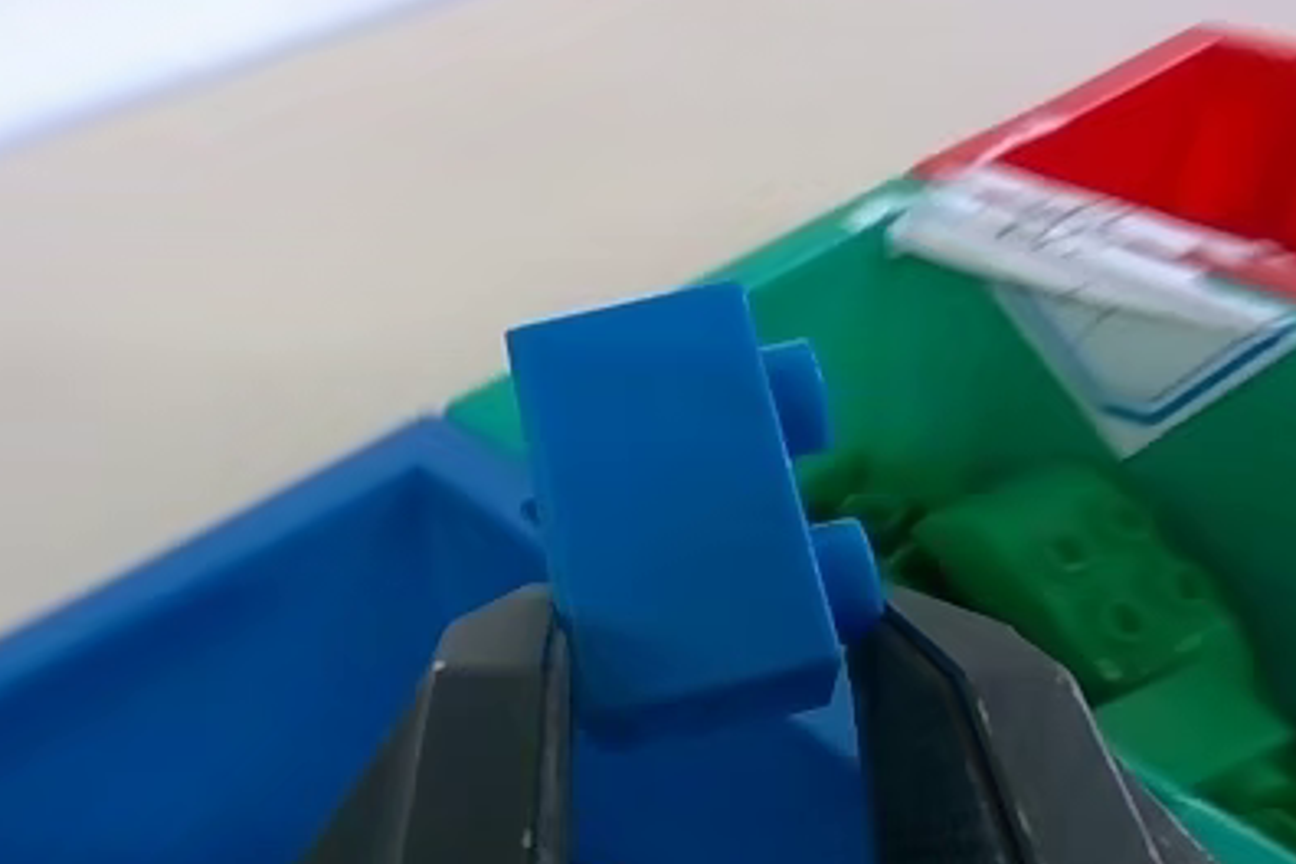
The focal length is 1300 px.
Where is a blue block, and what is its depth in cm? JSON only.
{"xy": [702, 594], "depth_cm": 9.4}
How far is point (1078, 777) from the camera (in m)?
0.068
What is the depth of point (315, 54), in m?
0.605
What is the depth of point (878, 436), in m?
0.278
